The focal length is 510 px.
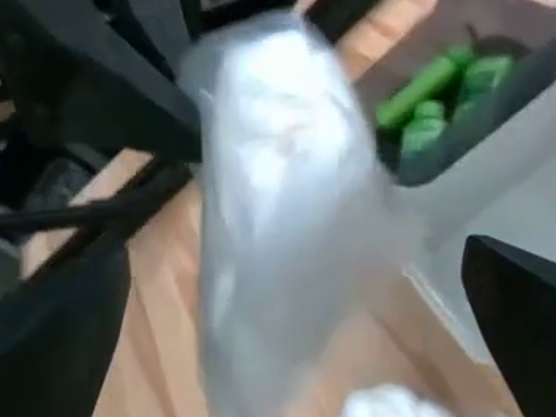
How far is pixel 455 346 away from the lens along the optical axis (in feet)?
1.123

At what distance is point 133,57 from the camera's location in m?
0.141

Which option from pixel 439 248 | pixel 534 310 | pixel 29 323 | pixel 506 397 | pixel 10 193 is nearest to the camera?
pixel 29 323

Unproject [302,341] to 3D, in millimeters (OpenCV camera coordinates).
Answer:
(5, 30, 117)

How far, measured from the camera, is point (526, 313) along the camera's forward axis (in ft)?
0.310

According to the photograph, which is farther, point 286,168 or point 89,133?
point 89,133

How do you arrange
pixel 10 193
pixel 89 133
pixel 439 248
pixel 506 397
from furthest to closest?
pixel 10 193 > pixel 439 248 > pixel 506 397 > pixel 89 133

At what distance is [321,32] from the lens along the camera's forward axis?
1.988 ft

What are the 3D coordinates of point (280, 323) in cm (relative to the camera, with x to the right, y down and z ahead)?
(0.0, 2.5, 11.3)

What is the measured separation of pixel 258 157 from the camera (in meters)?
0.106

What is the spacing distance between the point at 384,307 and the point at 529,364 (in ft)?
0.982

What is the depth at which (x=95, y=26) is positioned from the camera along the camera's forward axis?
14.5 centimetres

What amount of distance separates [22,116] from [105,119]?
3.1cm

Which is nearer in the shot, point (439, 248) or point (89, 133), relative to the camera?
point (89, 133)

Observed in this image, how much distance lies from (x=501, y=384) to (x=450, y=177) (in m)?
0.130

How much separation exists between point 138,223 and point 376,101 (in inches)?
12.88

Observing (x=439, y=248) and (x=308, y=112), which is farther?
(x=439, y=248)

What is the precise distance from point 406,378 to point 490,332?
25.8 cm

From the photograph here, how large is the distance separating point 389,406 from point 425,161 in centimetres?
15.6

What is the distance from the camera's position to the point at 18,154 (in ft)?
5.562

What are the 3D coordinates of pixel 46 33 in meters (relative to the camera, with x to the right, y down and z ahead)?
(-0.066, -0.050, 0.142)

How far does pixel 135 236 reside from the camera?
0.629 metres

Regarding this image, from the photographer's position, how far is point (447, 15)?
17.66 inches
